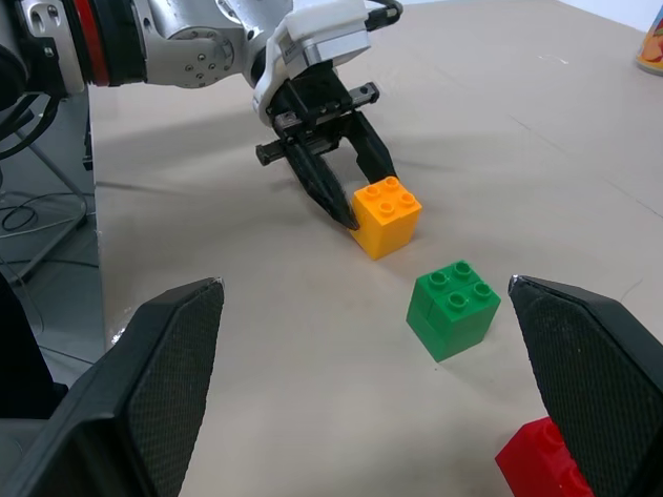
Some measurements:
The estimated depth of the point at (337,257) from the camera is 10 in.
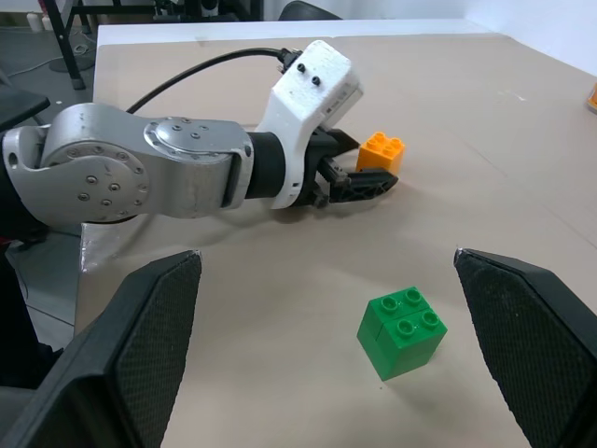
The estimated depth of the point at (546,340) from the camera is 3 in.
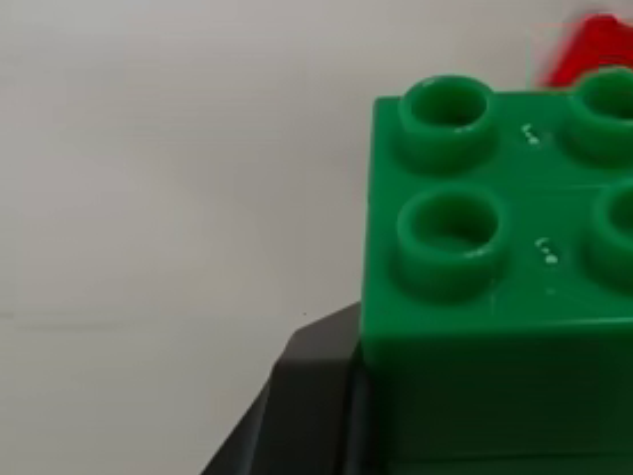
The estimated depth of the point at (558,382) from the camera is 3 in.
